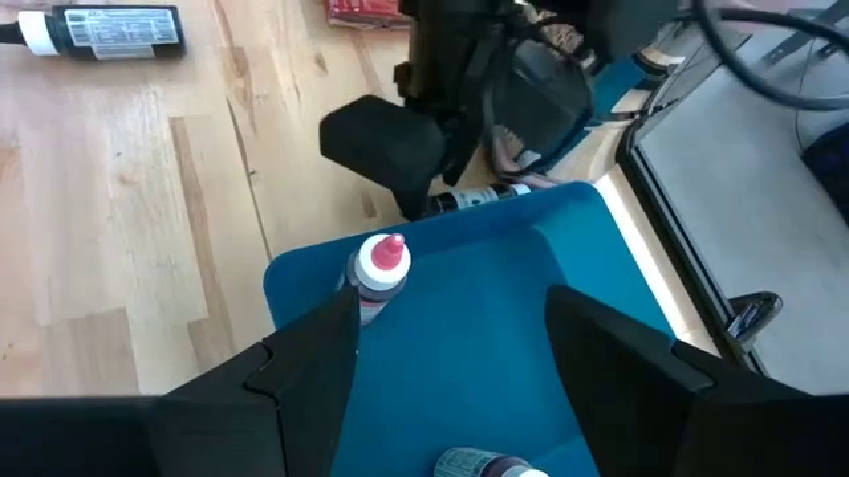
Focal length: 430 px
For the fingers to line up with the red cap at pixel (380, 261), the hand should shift 3 cm to the left.
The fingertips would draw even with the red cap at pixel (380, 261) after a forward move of 10 cm.
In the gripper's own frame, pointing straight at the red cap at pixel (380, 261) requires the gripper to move down.
